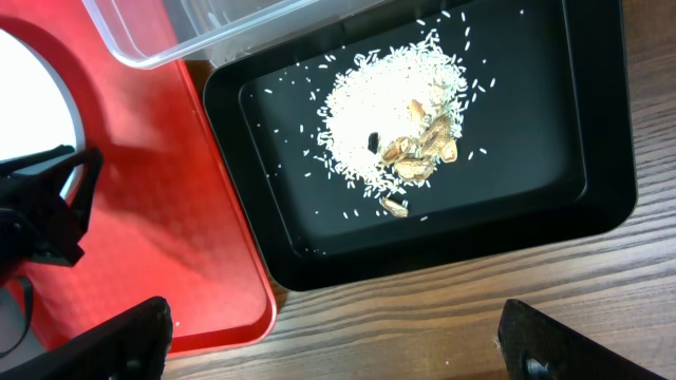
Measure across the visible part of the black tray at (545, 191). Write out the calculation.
Actual span ≈ 27.2 cm
Opposite edges: (229, 169), (627, 91)
Apparent span = √((627 − 229)² + (169 − 91)²) = 406 px
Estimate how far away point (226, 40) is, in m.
0.18
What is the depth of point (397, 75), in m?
0.26
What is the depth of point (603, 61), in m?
0.21
